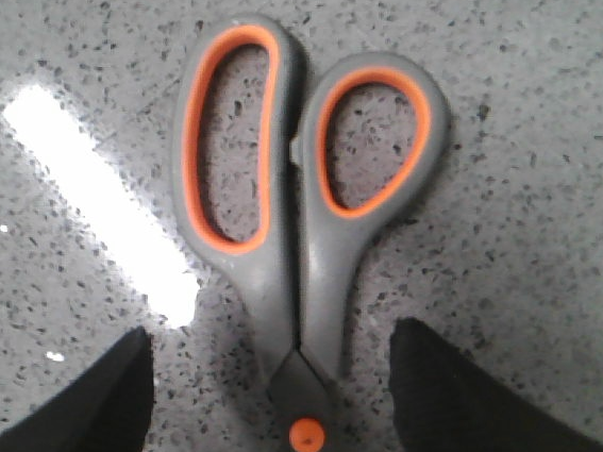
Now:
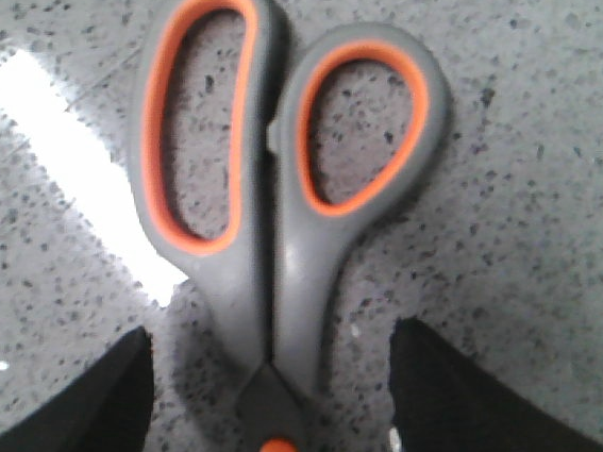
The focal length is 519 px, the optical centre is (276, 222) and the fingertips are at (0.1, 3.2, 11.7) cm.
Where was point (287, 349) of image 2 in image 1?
[313, 337]
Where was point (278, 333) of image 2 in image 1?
[304, 323]
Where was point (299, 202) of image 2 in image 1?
[320, 206]
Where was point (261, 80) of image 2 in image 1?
[283, 103]
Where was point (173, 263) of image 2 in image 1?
[210, 262]
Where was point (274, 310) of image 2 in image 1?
[301, 302]
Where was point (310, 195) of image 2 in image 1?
[329, 200]
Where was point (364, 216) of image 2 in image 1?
[377, 218]
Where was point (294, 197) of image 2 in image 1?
[315, 202]
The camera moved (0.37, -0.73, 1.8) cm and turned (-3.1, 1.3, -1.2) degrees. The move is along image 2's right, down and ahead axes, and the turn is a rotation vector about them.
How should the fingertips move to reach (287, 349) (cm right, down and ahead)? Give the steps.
Match in image 1: (313, 337)
Lens distortion: small
With the camera's turn undone = (313, 337) rotated by (3.1, -1.3, 1.2) degrees = (299, 308)
Disparity in y = 308 - 349 = -41 px
Pixels from centre = 308 - 222 = 86 px
Depth = (focal length × move down - pixels from centre × move ahead) / disparity = (519 × (-0.73) - 86 × 1.8) / (-41) = (-378.87 - 154.8) / (-41) = -533.67 / (-41) = 13.0 cm
Right of the camera = (x - centre x) × depth / focal length = (287 - 276) × 13.0 / 519 = 0.3 cm
Down from the camera = (y - centre y) × depth / focal length = (349 - 222) × 13.0 / 519 = 3.2 cm
From the fingertips = (right, down, depth) - fingertips = (0.3, 3.2, 13.0) - (0.1, 3.2, 11.7) = (0.2, 0.0, 1.3) cm
Between the fingers? maybe
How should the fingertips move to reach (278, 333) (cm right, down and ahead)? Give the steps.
Match in image 1: (304, 323)
Lens distortion: small
With the camera's turn undone = (304, 323) rotated by (3.1, -1.3, 1.2) degrees = (290, 294)
Disparity in y = 294 - 333 = -39 px
Pixels from centre = 294 - 222 = 72 px
Depth = (focal length × move down - pixels from centre × move ahead) / disparity = (519 × (-0.73) - 72 × 1.8) / (-39) = (-378.87 - 129.6) / (-39) = -508.47 / (-39) = 13.0 cm
Right of the camera = (x - centre x) × depth / focal length = (278 - 276) × 13.0 / 519 = 0.1 cm
Down from the camera = (y - centre y) × depth / focal length = (333 - 222) × 13.0 / 519 = 2.8 cm
From the fingertips = (right, down, depth) - fingertips = (0.1, 2.8, 13.0) - (0.1, 3.2, 11.7) = (0.0, -0.4, 1.3) cm
Between the fingers? maybe
